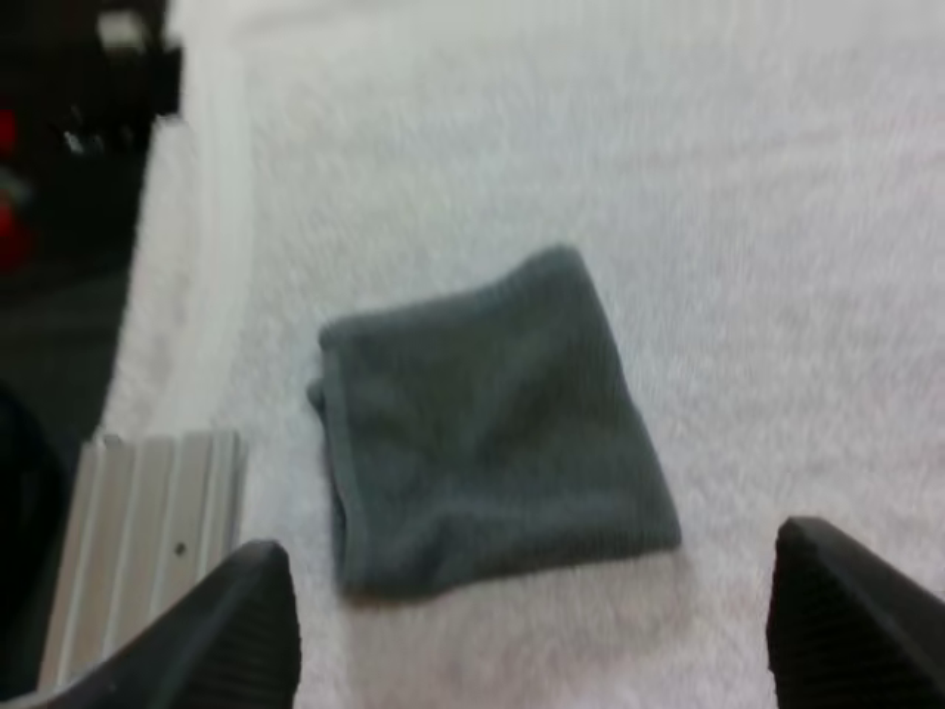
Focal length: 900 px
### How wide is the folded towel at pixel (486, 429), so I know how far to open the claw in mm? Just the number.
138

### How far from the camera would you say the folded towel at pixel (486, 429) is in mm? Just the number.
410

